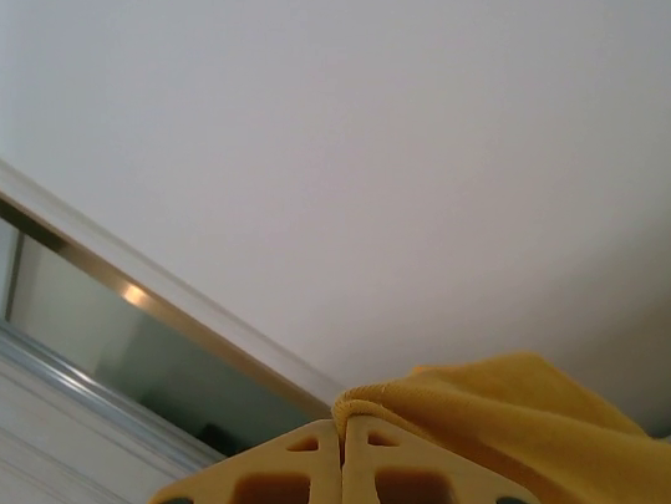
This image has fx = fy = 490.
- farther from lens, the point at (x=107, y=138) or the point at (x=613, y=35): The point at (x=107, y=138)
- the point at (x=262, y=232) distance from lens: 70 cm
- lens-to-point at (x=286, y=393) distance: 88 cm
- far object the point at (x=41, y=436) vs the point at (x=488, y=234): The point at (x=41, y=436)
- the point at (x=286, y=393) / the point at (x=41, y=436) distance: 43 cm
